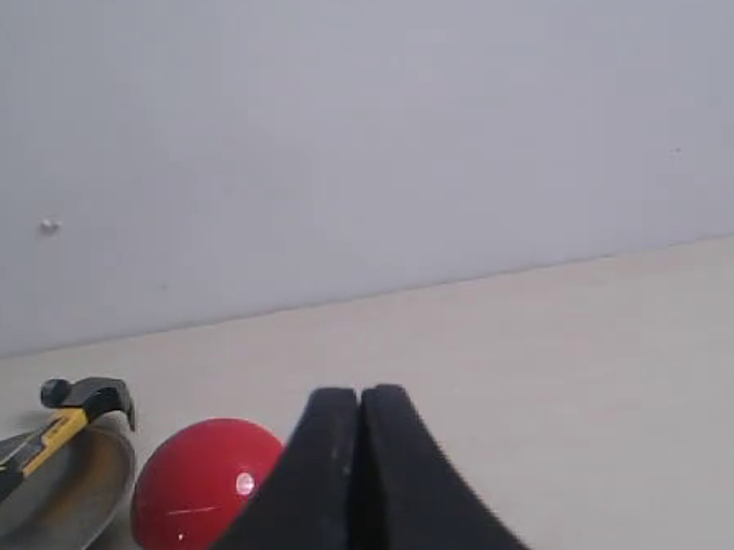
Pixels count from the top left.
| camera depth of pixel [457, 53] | 609mm |
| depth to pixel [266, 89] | 644mm |
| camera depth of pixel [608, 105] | 612mm |
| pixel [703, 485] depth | 423mm |
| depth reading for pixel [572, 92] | 611mm |
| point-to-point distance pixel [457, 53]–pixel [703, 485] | 346mm |
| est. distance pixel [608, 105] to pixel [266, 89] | 267mm |
